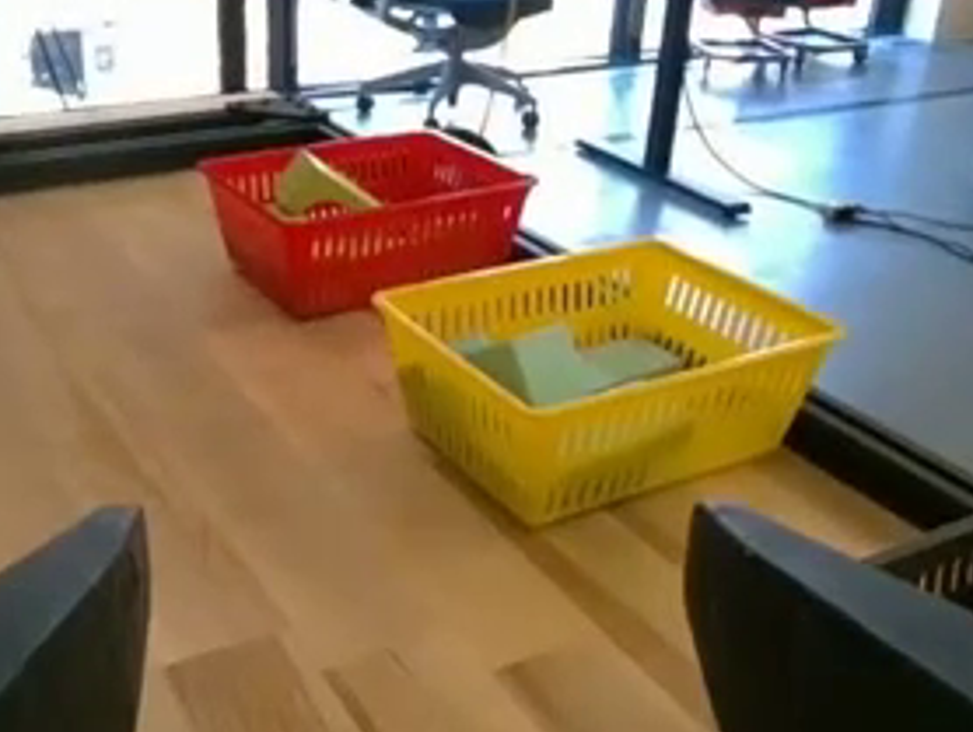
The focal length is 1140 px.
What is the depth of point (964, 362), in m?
2.520
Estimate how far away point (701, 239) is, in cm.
314.7
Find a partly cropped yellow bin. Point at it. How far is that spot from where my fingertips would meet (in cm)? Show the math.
Where the fingertips would meet: pixel (433, 551), depth ~ 10.9 cm
Partly cropped yellow bin: pixel (575, 457), depth ~ 40.1 cm
Ahead = object depth - fingertip depth = 40.1 - 10.9 = 29.2 cm
Right of the fingertips ~ 7.9 cm
Down from the fingertips ~ 1.6 cm
Straight-line distance = sqrt(ahead**2 + right**2 + down**2) = sqrt(29.2**2 + 7.9**2 + 1.6**2) = 30.3 cm
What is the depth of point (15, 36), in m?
3.494
